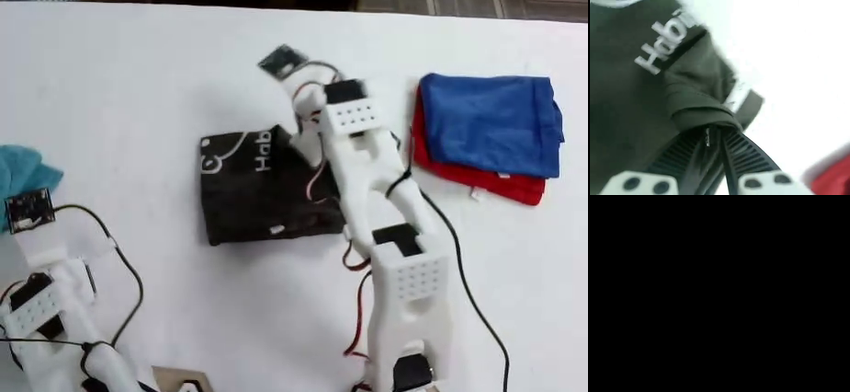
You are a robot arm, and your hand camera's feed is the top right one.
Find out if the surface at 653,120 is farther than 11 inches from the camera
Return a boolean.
false
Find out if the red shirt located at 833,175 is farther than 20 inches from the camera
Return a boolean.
false
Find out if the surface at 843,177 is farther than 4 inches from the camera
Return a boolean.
true
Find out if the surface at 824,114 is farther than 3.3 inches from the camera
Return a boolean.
true
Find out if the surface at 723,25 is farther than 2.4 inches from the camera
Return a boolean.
true
